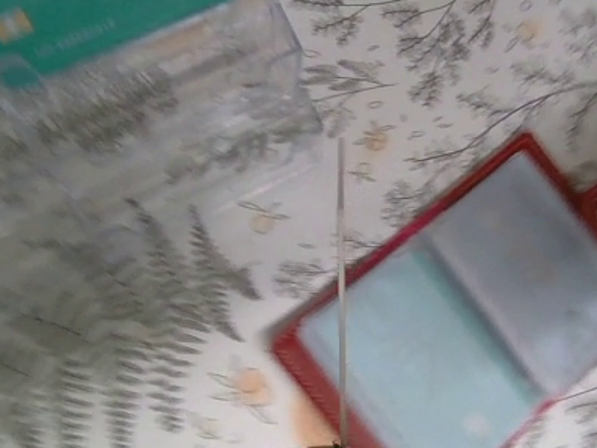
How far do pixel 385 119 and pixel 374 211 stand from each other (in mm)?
43

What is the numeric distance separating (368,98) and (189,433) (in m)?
0.166

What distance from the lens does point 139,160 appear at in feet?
0.840

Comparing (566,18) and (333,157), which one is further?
(566,18)

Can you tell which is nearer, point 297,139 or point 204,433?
point 204,433

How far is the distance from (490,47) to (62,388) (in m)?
0.245

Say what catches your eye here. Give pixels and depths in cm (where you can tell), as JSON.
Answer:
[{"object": "clear tray", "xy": [101, 68]}, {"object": "card holder", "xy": [463, 340], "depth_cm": 24.6}]

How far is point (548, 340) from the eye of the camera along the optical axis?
250 millimetres

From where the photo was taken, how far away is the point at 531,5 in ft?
0.949

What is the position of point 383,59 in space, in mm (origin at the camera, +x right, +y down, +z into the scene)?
(40, -76, 276)

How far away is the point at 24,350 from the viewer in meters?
0.238

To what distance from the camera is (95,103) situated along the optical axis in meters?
0.258

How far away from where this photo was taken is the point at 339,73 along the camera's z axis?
10.73 inches

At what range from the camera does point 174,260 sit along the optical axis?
250 millimetres

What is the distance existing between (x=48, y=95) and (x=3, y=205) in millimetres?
50

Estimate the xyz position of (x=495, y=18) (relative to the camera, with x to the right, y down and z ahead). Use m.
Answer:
(0.096, -0.099, 0.286)

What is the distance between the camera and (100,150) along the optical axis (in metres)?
0.255
